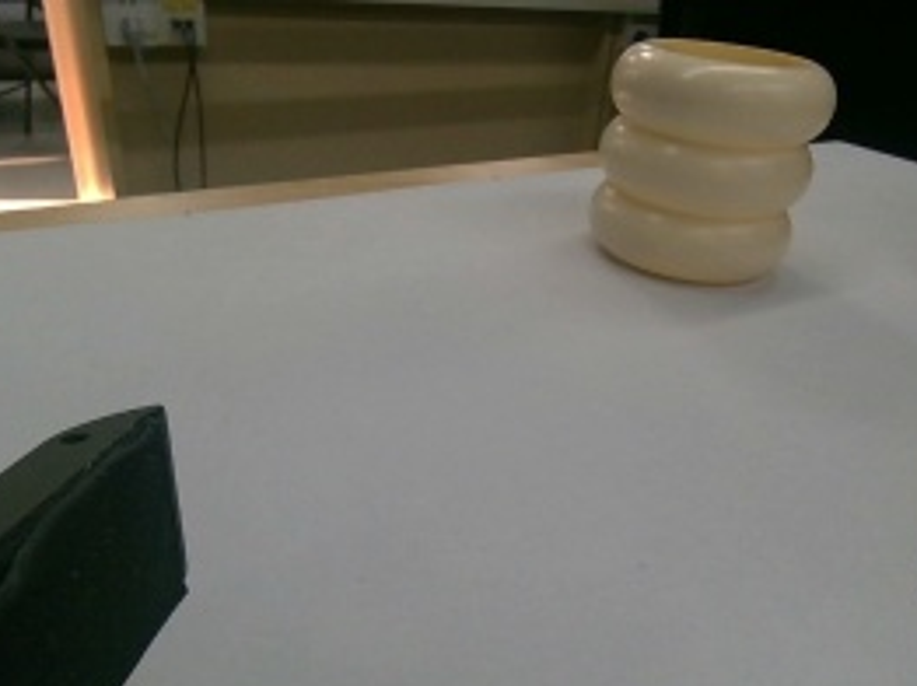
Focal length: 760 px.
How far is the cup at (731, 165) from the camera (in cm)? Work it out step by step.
Physical size ≈ 10.1 cm
Endpoints: (600, 142), (810, 180)
Size in the image = √((810 − 600)² + (180 − 142)²) = 213 px
Distance = focal length × physical size / size in the image = 760 × 10.1 / 213 = 36.0 cm
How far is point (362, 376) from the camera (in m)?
0.278
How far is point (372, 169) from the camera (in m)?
1.721
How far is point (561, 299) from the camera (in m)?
0.351
